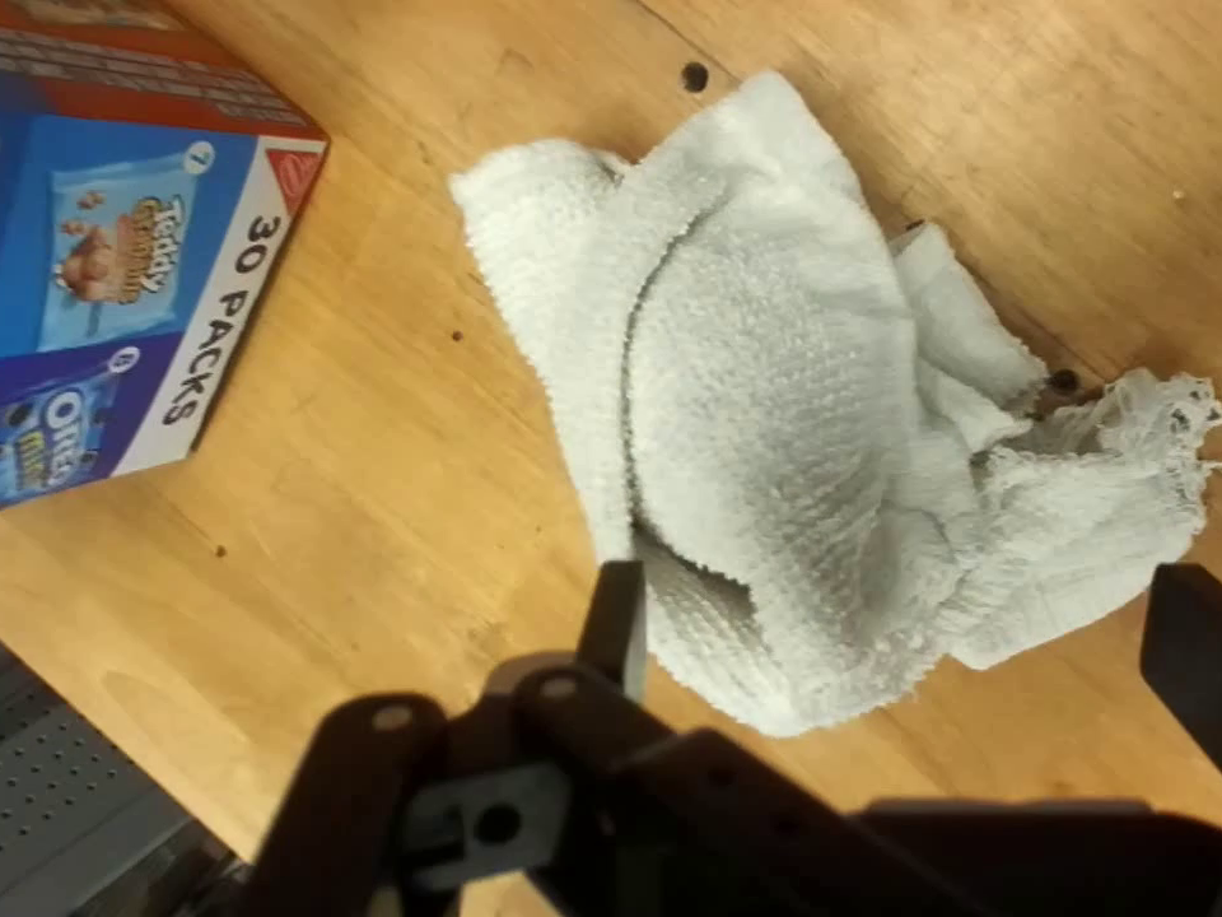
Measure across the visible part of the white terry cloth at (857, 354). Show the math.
True size ≈ 20.2 cm
Edge pixels: (745, 84), (986, 665)
Size in the image = √((986 - 745)² + (665 - 84)²) = 629 px
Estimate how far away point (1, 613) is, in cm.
49.1
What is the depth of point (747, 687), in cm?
26.9
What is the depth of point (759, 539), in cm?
24.3
